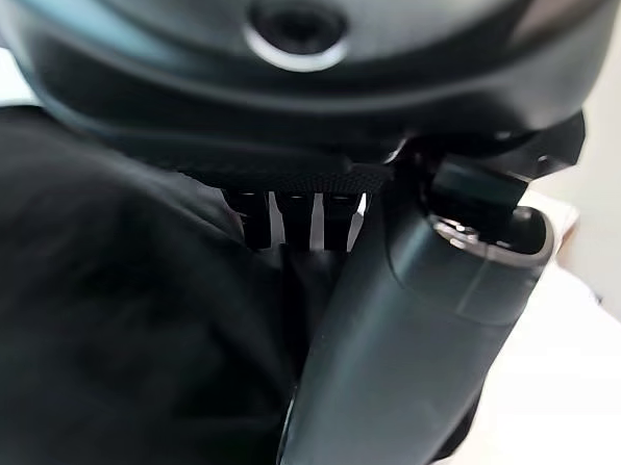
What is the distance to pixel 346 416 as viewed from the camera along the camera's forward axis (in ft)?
0.24

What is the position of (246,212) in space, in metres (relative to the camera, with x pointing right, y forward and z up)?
(-0.025, 0.128, 0.008)

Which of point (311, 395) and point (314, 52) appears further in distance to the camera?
point (311, 395)

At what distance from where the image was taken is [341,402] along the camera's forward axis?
0.07 metres

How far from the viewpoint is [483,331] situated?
5.8 centimetres

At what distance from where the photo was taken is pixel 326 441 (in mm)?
79

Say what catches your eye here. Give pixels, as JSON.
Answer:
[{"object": "black cloth", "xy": [104, 332]}]

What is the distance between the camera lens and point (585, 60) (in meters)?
0.05

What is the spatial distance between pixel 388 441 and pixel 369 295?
4.1 cm

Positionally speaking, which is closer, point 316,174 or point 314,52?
point 314,52

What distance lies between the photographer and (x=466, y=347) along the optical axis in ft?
0.20

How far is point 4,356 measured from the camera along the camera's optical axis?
12.2cm

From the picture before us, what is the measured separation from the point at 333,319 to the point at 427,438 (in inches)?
1.47

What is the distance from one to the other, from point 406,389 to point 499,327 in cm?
2.4

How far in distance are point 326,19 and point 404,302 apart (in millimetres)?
47

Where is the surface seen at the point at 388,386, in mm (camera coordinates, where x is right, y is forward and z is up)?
(17, 67, -34)

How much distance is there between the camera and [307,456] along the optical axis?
84 millimetres
